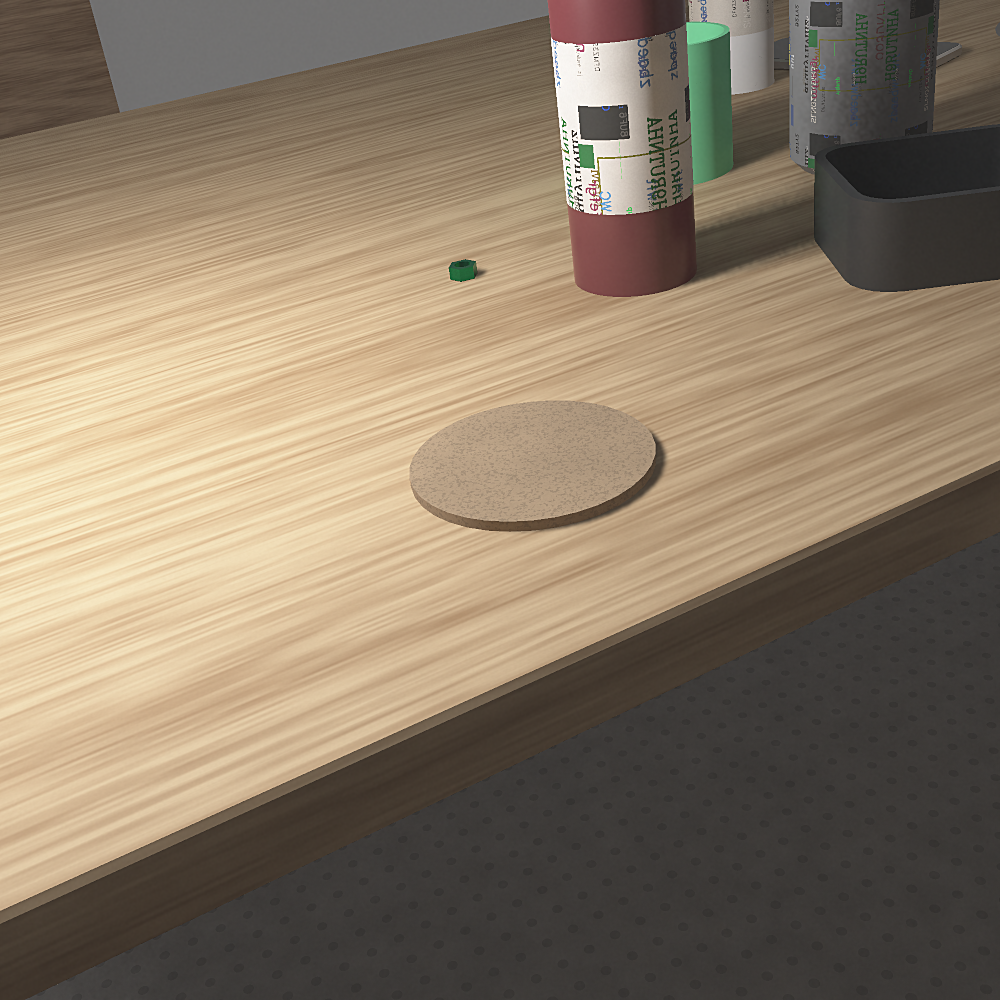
Q: If I'm looking through this camera, how far away is pixel (772, 758)? Measure in mm.
A: 1647 millimeters
Q: What depth does the camera see the coaster at (532, 465) at? Measure in mm.
A: 444 millimeters
Q: How far are the coaster at (532, 465) and the nut at (463, 270) from each other? Measure in mm.
A: 211 millimeters
